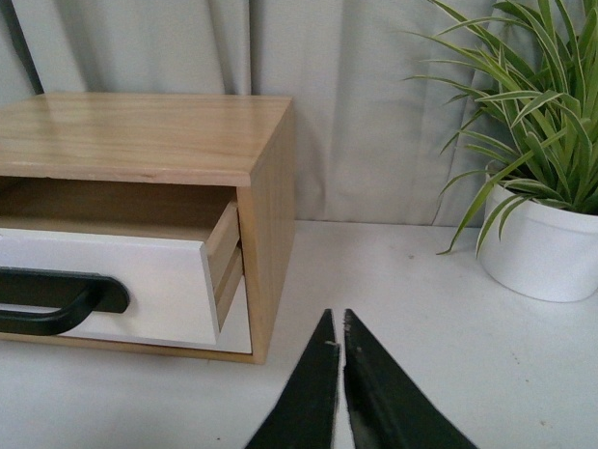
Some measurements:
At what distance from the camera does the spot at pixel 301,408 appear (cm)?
The range from the camera to the spot at pixel 301,408 is 6.4 centimeters.
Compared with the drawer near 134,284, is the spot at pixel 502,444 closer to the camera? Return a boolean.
False
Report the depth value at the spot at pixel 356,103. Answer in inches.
The camera is separated from the spot at pixel 356,103 by 20.9 inches.
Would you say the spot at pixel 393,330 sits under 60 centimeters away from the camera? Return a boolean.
True
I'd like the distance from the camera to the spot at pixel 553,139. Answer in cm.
The distance between the lens and the spot at pixel 553,139 is 41.7 centimeters.
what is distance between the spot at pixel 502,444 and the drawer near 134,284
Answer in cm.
A string stretched from the spot at pixel 502,444 to the drawer near 134,284 would measure 32.5 centimeters.
